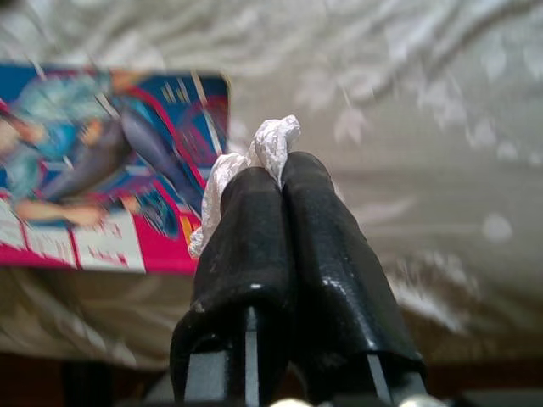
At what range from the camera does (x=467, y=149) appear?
0.268 meters

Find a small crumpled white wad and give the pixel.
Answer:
[254,152]

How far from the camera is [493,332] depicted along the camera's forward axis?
0.277m

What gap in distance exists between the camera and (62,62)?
26.0cm

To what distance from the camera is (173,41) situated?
27.3 centimetres

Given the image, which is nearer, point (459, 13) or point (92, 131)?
point (92, 131)

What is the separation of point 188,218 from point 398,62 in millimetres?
211

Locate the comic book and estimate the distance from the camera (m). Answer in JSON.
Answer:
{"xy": [94, 170], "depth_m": 0.238}

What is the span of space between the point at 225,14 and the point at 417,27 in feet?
0.534

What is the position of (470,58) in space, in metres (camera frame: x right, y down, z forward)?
(0.168, -0.119, 0.281)

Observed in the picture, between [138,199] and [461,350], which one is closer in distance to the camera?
[138,199]

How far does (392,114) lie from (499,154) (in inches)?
3.58

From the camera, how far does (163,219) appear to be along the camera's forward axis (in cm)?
23.8

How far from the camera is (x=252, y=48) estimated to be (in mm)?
277

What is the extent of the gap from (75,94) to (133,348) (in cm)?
20.1

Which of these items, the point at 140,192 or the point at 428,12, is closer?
the point at 140,192

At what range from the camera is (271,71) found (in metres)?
0.274

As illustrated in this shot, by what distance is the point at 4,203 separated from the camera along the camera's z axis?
9.12 inches

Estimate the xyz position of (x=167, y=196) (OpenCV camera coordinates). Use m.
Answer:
(-0.072, -0.003, 0.240)
